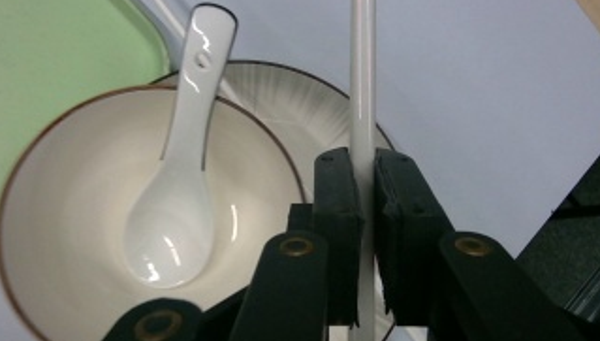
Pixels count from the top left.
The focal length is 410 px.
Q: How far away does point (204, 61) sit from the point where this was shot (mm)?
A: That's 157 mm.
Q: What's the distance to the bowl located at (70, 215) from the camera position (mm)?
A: That's 187 mm.
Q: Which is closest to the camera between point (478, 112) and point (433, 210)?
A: Closer: point (433, 210)
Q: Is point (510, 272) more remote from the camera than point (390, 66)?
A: no
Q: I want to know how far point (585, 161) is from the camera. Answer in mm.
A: Roughly 271 mm from the viewpoint.
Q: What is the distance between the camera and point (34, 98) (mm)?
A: That's 225 mm.
